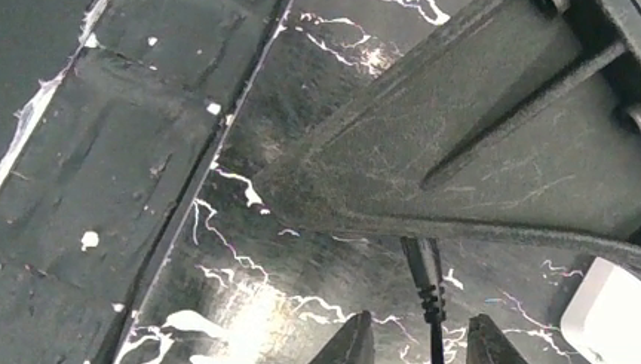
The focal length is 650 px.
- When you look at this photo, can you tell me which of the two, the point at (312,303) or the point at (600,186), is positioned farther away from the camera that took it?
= point at (312,303)
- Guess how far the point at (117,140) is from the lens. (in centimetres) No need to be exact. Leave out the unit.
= 29
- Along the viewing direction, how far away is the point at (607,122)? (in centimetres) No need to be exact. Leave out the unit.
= 13
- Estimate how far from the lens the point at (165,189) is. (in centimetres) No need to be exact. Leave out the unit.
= 30
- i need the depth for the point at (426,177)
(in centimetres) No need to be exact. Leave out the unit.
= 14
